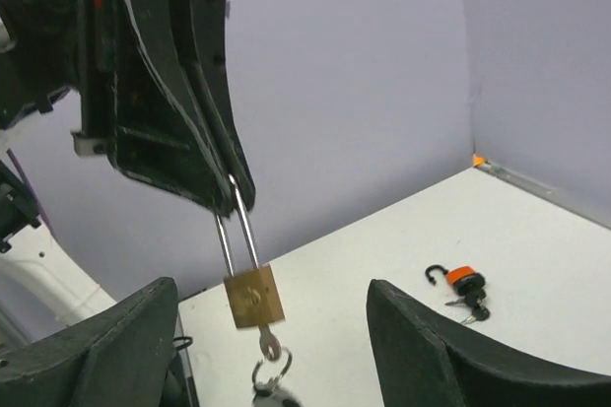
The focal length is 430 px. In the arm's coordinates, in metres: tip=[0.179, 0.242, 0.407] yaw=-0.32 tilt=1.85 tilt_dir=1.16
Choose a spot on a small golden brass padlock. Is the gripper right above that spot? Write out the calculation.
Small golden brass padlock: at (249, 286)
Spot straight below the gripper: below the picture
Offset right in the picture ≈ -0.017 m
Offset up in the picture ≈ 0.032 m
Picture right, in the arm's axes = (cos(yaw), sin(yaw)) = (cos(-0.32), sin(-0.32)) = (0.949, -0.315)
Picture up, in the arm's axes = (-sin(yaw), cos(yaw)) = (0.315, 0.949)
Move = offset right · picture right + offset up · picture up = -0.017 · (0.949, -0.315) + 0.032 · (0.315, 0.949) = (-0.006, 0.036) m
New position = tip + move = (0.179, 0.242) + (-0.006, 0.036) = (0.173, 0.278) m
Length of the move = √((-0.006)² + 0.036²) = 0.036 m
Lined up (within 0.02 m)? 0.036 ≥ 0.02, so no
